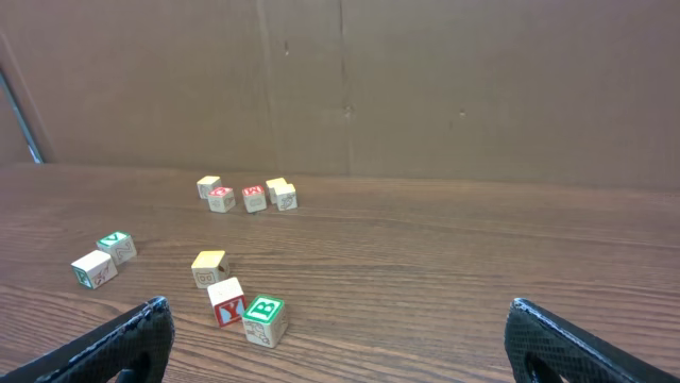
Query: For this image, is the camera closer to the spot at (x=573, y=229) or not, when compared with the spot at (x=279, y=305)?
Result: no
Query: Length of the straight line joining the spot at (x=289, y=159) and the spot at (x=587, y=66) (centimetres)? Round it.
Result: roughly 50 cm
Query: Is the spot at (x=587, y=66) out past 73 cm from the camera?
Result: no
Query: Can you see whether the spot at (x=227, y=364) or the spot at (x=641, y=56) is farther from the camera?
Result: The spot at (x=641, y=56) is deeper.
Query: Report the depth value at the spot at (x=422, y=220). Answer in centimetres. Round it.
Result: Depth: 49 cm.
